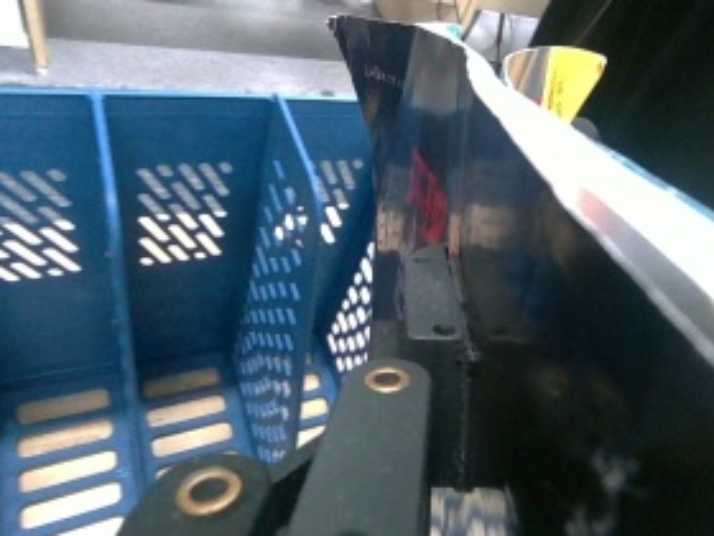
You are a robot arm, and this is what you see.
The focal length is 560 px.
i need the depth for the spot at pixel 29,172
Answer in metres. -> 0.279 metres
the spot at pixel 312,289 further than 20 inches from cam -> no
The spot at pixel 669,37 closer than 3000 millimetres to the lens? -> yes
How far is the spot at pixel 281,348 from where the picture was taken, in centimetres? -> 33.3 centimetres
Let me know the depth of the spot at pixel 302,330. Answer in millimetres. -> 291 millimetres
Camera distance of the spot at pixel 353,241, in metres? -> 0.411 metres
